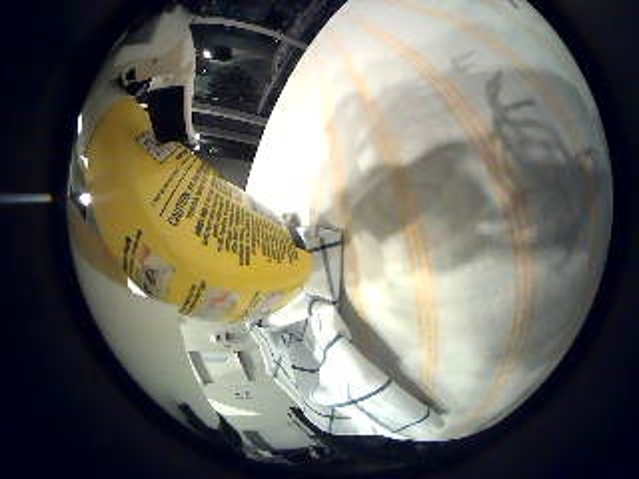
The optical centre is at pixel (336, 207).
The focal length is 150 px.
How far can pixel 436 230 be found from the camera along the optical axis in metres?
0.082

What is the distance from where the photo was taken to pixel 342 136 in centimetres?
17.0

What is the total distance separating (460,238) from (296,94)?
1.569ft

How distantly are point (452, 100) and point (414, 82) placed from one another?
0.041m

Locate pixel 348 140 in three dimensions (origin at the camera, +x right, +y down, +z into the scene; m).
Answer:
(0.011, -0.064, 0.160)

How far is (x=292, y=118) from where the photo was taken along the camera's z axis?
0.351m

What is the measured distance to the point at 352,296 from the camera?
0.128 meters

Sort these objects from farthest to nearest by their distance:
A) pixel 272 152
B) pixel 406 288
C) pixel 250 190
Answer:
pixel 250 190
pixel 272 152
pixel 406 288

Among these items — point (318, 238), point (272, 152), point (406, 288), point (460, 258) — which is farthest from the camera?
point (272, 152)

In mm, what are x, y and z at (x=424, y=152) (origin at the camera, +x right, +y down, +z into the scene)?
(59, -32, 93)

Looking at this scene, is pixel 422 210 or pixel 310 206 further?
pixel 310 206

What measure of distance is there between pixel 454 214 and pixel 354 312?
12.2 centimetres

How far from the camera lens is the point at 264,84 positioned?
259.4 centimetres

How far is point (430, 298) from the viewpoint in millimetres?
76

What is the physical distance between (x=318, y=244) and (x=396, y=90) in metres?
0.160

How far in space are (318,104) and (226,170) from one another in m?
2.641

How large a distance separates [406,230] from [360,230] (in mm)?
44

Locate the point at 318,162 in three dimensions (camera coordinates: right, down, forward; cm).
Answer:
(-2.8, -5.1, 20.7)

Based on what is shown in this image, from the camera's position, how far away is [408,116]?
10.4cm

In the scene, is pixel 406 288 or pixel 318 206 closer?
pixel 406 288

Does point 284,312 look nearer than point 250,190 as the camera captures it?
Yes

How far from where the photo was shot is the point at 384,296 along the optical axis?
0.102 metres

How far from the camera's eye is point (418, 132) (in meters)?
0.097
